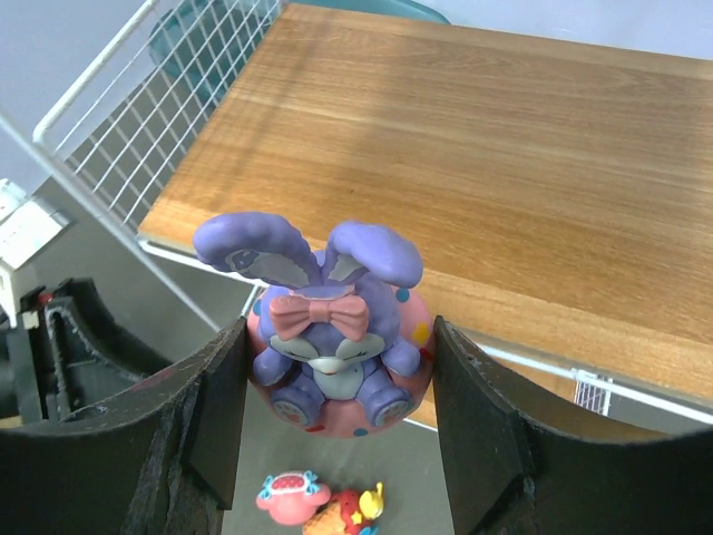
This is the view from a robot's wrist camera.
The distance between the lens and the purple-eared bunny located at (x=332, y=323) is 10.6 cm.
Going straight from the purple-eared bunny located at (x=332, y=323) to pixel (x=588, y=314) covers 12.6 cm.
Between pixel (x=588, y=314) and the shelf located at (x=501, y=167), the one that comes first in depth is pixel (x=588, y=314).
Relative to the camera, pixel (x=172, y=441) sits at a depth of 7.8 cm.
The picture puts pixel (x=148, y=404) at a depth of 8.0 cm.
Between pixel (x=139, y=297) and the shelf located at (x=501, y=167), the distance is 41.9 cm.
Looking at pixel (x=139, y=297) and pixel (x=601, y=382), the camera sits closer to pixel (x=601, y=382).
